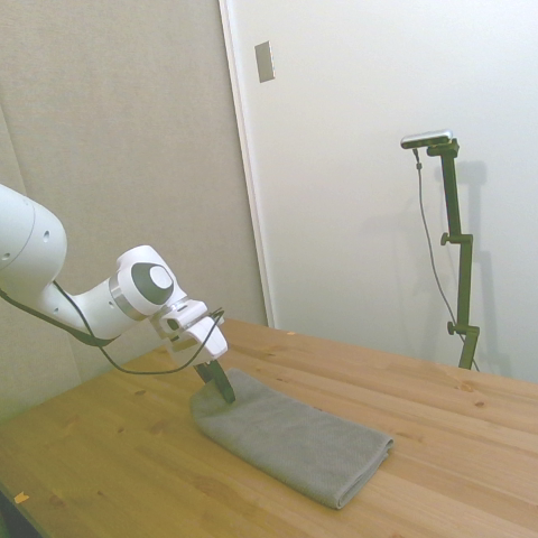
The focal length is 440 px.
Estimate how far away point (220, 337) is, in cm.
80.5
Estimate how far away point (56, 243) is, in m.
0.571
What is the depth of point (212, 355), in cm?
79.4
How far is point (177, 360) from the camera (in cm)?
92.8
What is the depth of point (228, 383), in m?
0.866
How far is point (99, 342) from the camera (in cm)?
77.0
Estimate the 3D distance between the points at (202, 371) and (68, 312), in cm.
28.5
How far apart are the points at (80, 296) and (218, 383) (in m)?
0.298
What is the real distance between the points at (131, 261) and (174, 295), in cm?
10.3
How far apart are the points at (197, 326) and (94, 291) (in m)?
0.185
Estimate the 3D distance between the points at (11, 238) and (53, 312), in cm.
19.7
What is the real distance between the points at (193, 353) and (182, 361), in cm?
7.7
